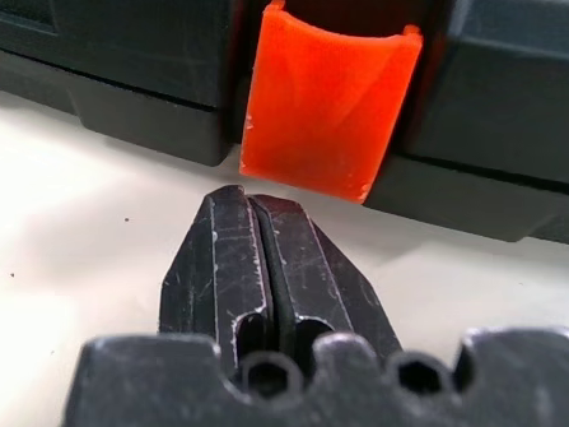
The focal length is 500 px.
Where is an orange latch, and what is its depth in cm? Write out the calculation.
Position in the image: (326, 98)
Opposite edges: (250, 88), (399, 116)
Apparent size = √((399 - 250)² + (116 - 88)²) = 152 px
Physical size ≈ 2.8 cm
Depth = focal length × physical size / apparent size = 500 × 2.8 / 152 = 9.2 cm
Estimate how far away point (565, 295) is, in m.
0.11
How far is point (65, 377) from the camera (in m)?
0.10
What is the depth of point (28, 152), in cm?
13.3
